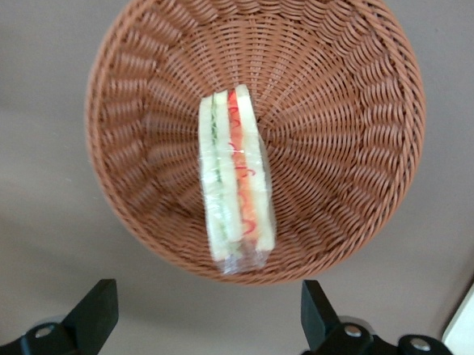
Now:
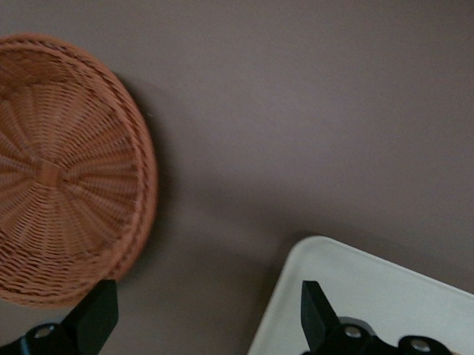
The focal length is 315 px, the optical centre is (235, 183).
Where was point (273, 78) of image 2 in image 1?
out of view
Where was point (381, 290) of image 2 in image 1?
out of view
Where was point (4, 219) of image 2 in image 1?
[186, 197]
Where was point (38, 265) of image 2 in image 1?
hidden
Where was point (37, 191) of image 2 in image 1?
hidden
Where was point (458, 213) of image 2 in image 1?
out of view
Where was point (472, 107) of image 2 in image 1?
out of view
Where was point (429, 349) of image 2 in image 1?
on the gripper
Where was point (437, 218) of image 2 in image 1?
out of view
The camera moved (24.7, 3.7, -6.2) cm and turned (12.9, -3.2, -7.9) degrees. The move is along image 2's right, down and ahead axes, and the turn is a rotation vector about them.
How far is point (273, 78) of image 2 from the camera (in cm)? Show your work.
Match in image 1: out of view, so can't triangulate
Depth: about 33.5 cm
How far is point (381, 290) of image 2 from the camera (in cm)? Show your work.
Match in image 1: out of view, so can't triangulate
Depth: about 33.6 cm
